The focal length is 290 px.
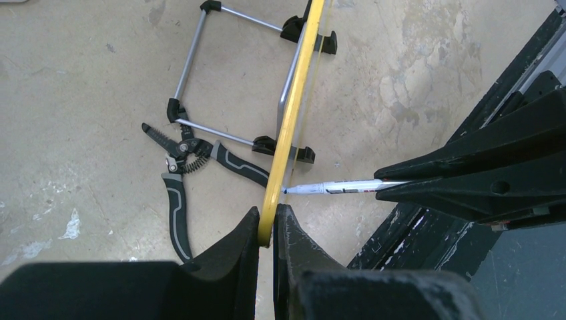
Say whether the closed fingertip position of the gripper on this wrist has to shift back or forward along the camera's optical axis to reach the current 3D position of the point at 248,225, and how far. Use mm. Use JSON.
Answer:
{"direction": "back", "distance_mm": 41}

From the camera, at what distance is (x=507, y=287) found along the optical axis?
0.399 m

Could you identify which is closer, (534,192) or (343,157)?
(534,192)

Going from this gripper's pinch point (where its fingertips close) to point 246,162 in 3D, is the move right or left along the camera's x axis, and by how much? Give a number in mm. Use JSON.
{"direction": "left", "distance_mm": 39}

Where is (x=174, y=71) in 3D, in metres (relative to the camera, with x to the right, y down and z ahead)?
(-0.128, -0.103, 0.323)

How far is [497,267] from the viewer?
399mm

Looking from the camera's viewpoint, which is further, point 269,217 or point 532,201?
point 532,201

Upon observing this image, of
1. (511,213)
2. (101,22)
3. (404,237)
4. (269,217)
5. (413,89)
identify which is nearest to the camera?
(269,217)

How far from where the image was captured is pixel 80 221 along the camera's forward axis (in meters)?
0.282

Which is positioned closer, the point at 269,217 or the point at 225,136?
the point at 269,217

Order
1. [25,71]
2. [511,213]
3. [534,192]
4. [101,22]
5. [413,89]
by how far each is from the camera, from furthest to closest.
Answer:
[413,89], [101,22], [25,71], [511,213], [534,192]

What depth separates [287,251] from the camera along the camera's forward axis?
3.37 inches

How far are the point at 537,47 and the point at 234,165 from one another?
550mm

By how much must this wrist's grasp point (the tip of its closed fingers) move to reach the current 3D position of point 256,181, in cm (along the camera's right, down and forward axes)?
(-2.7, -0.2, 18.0)

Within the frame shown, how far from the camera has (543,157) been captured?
155 mm

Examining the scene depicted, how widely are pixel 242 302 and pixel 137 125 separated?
29.5 centimetres

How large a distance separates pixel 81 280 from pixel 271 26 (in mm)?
373

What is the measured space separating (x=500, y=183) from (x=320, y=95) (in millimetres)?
237

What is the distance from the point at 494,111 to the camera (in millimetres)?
441

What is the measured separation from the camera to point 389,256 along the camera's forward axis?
0.366 meters

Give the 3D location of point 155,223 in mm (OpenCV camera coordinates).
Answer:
(-139, 64, 300)

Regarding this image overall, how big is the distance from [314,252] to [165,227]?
25.9 cm

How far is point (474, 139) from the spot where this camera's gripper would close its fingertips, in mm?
143

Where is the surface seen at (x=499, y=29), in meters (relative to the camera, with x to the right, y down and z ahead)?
(0.349, -0.219, 0.466)

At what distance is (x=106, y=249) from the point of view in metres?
0.285

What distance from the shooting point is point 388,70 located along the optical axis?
1.309 ft

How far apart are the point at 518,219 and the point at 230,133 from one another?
0.274m
